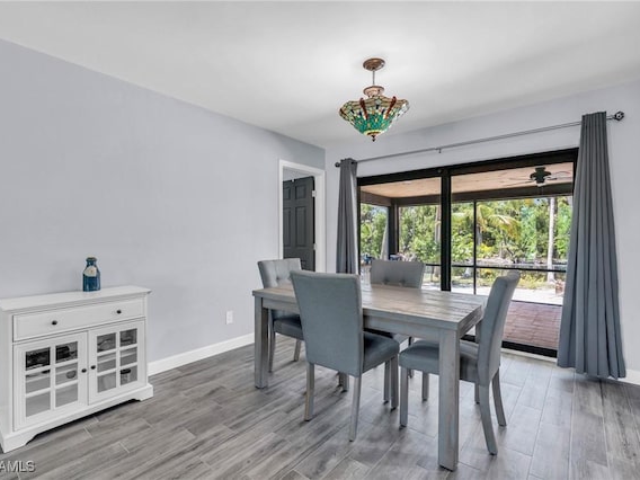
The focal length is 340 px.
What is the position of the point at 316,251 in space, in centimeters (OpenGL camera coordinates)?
(-6, -17, -483)

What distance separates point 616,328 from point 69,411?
405cm

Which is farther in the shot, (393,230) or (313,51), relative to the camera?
(393,230)

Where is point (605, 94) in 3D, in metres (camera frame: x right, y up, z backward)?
(2.43, 1.25, -2.92)

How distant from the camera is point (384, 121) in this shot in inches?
91.2

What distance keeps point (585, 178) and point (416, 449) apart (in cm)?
259

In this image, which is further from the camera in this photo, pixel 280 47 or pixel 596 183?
pixel 596 183

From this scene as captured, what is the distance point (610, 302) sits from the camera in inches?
110

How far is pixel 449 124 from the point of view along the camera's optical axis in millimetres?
3812

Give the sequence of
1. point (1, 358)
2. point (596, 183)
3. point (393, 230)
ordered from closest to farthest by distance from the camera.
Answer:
point (1, 358), point (596, 183), point (393, 230)

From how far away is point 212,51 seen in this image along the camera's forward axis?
233cm

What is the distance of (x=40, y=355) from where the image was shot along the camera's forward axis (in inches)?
80.6

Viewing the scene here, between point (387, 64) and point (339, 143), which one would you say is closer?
point (387, 64)

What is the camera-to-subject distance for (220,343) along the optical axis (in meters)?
3.50

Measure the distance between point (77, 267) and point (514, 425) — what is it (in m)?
3.20

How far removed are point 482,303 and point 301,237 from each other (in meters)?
3.03

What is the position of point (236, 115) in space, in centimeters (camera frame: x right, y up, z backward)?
(-88, 130, -355)

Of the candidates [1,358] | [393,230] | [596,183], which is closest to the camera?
[1,358]

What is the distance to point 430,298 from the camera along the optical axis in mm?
2418

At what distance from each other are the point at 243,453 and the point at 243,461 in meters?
0.07

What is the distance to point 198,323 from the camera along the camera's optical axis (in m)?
3.31

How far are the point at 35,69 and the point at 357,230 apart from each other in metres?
3.62

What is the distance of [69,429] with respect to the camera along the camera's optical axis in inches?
83.4
